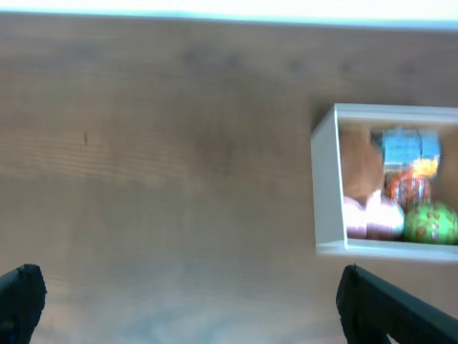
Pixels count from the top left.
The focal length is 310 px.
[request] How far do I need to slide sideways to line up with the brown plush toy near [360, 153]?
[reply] 24 cm right
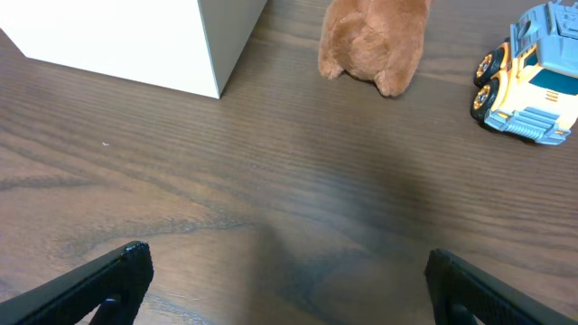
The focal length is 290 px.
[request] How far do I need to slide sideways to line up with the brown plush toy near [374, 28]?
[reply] 6 cm right
